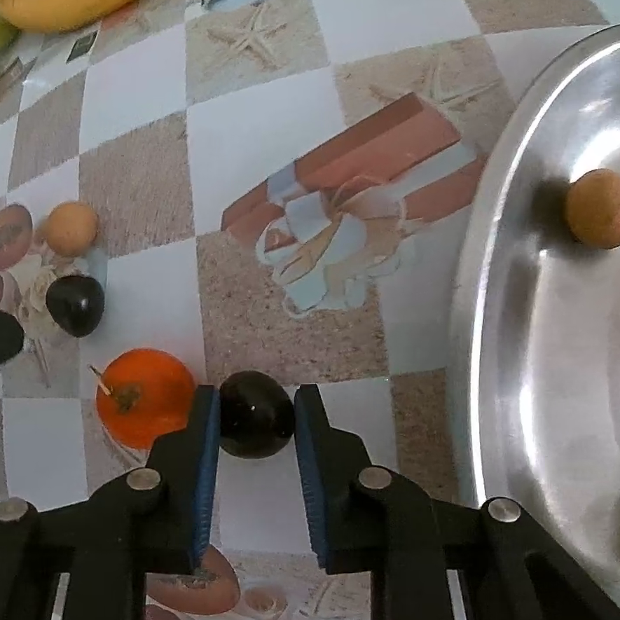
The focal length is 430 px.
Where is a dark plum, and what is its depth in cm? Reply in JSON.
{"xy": [256, 414], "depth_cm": 12.7}
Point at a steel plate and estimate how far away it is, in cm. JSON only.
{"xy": [499, 297], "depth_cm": 10.4}
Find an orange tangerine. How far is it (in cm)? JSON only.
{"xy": [142, 405], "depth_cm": 13.5}
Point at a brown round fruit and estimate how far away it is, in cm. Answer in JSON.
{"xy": [602, 207], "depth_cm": 9.6}
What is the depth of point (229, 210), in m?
0.17
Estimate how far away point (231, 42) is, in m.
0.18
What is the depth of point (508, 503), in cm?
6.7
